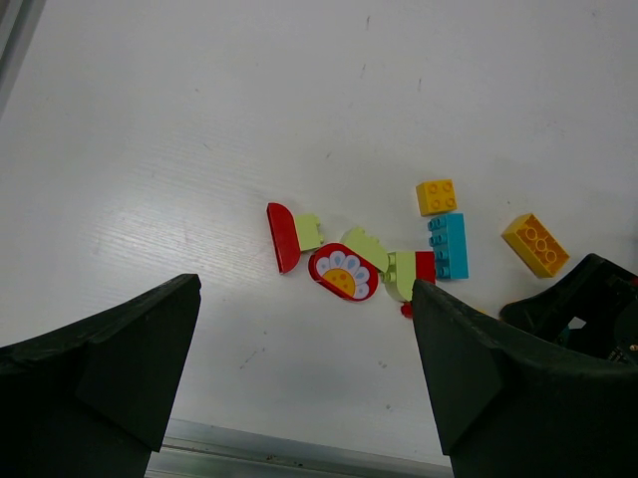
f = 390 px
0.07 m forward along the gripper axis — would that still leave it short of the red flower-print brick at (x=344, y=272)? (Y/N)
Y

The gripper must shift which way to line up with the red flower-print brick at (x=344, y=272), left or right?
right

